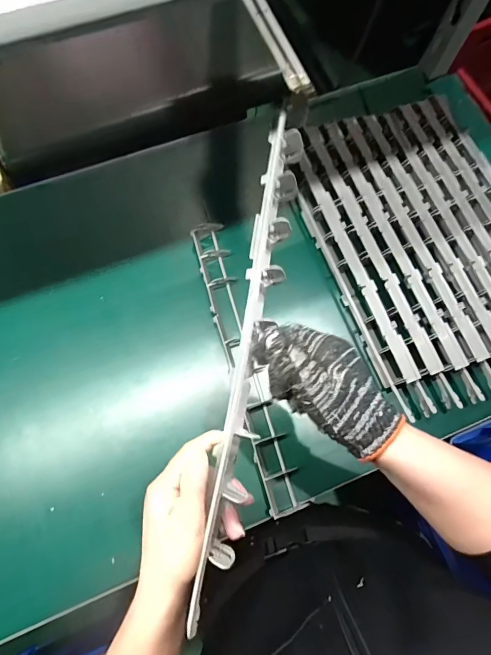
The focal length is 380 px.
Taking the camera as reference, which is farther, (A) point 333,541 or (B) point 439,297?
(B) point 439,297

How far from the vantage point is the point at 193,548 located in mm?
277

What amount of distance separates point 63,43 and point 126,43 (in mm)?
103

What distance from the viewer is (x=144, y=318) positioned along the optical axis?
551mm

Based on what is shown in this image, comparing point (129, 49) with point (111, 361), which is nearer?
point (111, 361)

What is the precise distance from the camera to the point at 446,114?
0.606 m

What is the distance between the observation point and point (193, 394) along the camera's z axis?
0.517m

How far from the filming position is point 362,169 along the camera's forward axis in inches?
22.96

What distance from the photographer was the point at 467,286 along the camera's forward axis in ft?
1.738

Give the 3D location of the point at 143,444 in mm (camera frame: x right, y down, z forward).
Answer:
(-137, 157, 507)

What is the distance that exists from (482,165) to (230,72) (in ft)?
1.603

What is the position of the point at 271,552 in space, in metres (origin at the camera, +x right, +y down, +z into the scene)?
(0.028, 0.245, 0.414)

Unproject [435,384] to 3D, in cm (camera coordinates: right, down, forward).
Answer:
(26.4, 7.9, 52.6)

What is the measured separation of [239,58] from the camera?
725 mm

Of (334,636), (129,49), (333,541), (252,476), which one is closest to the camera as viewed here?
(334,636)

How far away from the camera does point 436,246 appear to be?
54.4 centimetres

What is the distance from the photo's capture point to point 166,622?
0.901 feet

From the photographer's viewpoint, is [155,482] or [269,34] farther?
[269,34]

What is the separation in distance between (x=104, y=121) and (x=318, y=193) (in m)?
0.444

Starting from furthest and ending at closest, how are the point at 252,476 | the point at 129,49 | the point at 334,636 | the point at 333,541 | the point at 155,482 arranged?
the point at 129,49 → the point at 252,476 → the point at 333,541 → the point at 155,482 → the point at 334,636

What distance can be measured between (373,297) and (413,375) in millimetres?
116

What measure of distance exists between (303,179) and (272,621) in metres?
0.534
